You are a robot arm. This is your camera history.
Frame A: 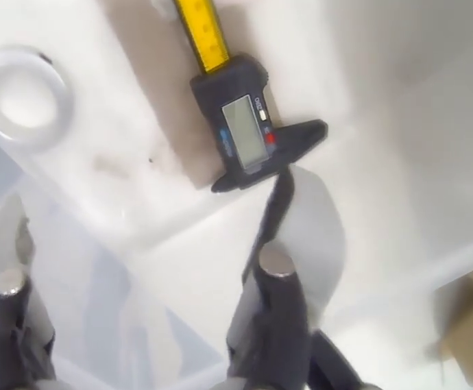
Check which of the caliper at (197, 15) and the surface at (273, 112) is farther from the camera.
The surface at (273, 112)
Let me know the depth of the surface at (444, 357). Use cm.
45.5 centimeters
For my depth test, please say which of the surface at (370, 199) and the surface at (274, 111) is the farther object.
The surface at (370, 199)
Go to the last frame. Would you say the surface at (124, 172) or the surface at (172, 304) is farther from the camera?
The surface at (172, 304)
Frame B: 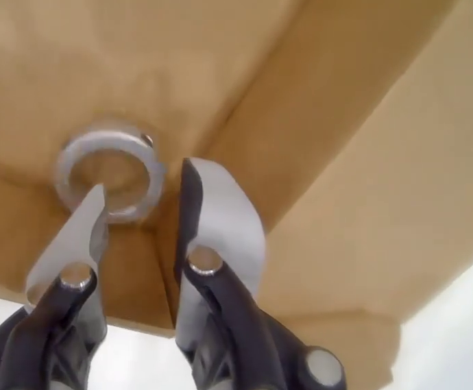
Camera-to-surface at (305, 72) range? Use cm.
13.0 centimeters
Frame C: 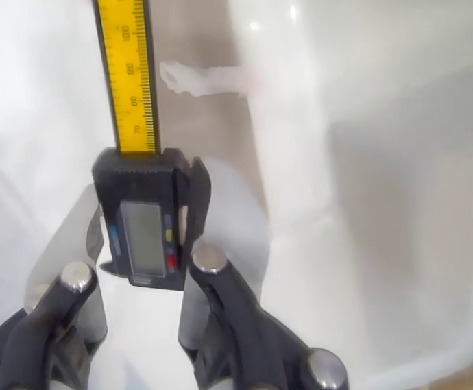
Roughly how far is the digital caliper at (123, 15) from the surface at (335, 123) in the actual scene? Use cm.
13.8 centimeters
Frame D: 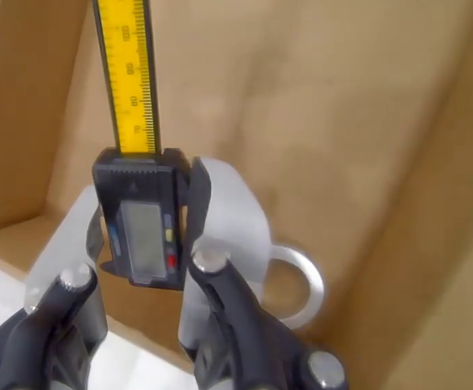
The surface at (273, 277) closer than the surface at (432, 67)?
No
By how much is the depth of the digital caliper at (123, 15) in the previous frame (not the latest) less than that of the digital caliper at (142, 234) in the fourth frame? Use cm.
3.6 centimeters
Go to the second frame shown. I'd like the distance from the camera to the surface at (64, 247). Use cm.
9.0 centimeters
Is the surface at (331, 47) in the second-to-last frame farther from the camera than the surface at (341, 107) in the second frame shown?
Yes
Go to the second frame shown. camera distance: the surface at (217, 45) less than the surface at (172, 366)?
Yes
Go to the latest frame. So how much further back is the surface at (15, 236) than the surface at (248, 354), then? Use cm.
10.6 centimeters
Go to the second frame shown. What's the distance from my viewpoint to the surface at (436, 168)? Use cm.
15.1 centimeters
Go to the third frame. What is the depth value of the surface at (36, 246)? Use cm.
18.1 centimeters
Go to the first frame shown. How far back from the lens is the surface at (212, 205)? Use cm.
21.9 centimeters
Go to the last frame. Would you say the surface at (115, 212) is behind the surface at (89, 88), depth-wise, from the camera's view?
No
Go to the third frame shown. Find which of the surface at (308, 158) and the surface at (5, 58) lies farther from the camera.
The surface at (308, 158)
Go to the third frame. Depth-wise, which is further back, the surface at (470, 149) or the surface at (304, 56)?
The surface at (470, 149)
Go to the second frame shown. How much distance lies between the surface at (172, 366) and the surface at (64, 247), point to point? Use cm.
21.8 centimeters
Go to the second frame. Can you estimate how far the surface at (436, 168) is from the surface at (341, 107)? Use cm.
6.2 centimeters
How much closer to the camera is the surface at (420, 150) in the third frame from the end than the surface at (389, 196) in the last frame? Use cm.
5.1 centimeters
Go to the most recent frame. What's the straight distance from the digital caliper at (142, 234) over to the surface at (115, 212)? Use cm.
1.3 centimeters
